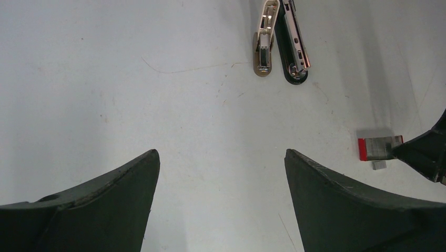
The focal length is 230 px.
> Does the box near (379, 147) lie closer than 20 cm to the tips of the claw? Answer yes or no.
No.
